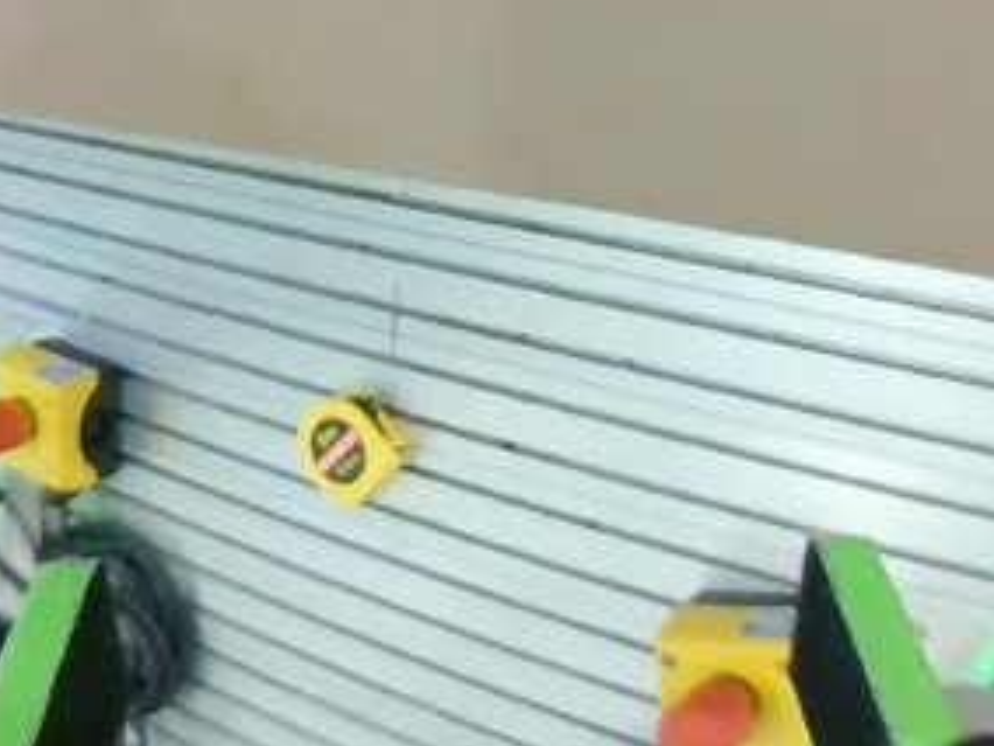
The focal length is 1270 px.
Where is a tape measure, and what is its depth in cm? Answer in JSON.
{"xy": [348, 436], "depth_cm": 70.5}
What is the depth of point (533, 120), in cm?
47.8
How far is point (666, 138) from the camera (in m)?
0.450
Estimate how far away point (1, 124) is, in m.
0.862
